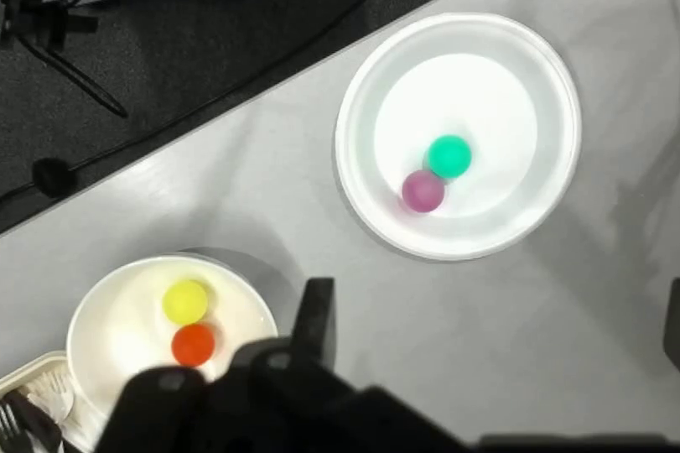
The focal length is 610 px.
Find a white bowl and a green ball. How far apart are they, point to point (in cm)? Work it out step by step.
White bowl: at (464, 76), depth ~ 55.7 cm
Green ball: at (449, 158), depth ~ 54.0 cm
Difference in the image plane ~ 7.7 cm
Depth difference = 55.7 - 54.0 = 1.7 cm
Total distance = sqrt(difference in the image plane**2 + depth difference**2) = sqrt(7.7**2 + 1.7**2) = 7.9 cm
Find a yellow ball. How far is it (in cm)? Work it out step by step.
Pixel: (184, 303)
Edge pixels: (165, 312), (207, 292)
Apparent size = sqrt((207 - 165)**2 + (312 - 292)**2) = 47 px
Real size ~ 4.0 cm
Distance from the camera = focal length * real size / apparent size = 610 * 4.0 / 47 = 51.9 cm
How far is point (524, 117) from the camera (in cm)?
57.2
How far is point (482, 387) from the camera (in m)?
0.651
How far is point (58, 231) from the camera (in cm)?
56.1
